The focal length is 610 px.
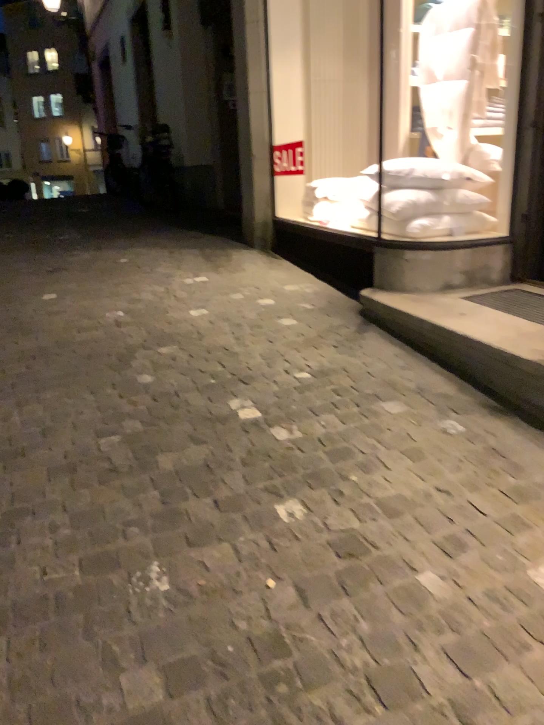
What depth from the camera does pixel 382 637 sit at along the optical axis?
1452 millimetres

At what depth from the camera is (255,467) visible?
216 centimetres

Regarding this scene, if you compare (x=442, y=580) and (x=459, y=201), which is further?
(x=459, y=201)

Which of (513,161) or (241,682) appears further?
(513,161)

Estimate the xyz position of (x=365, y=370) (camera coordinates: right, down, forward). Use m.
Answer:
(0.45, 0.08, 2.87)

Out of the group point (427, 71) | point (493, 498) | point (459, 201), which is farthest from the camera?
point (427, 71)

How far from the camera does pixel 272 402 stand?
2.61m

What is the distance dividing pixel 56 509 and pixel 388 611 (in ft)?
3.57

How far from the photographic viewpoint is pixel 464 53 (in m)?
4.02

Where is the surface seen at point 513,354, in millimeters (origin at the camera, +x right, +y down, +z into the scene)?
(1004, -2, 2516)

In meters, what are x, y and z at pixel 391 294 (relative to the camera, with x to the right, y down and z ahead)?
(0.72, -0.36, 3.62)

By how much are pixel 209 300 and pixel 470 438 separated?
2.21 metres

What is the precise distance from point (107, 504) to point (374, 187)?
2.96 meters

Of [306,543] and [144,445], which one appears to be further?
[144,445]

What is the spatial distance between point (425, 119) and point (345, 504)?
3360 millimetres

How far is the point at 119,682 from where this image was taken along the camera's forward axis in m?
1.37

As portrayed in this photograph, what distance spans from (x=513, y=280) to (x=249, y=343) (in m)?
1.63

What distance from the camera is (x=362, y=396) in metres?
2.62

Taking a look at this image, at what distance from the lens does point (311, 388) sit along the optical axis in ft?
8.92

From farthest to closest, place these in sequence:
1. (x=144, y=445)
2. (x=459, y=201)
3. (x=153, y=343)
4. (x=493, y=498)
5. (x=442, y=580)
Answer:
(x=459, y=201) → (x=153, y=343) → (x=144, y=445) → (x=493, y=498) → (x=442, y=580)

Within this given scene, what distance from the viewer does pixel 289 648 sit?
4.70 feet

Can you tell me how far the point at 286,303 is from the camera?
3934mm

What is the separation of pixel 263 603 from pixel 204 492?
534 mm
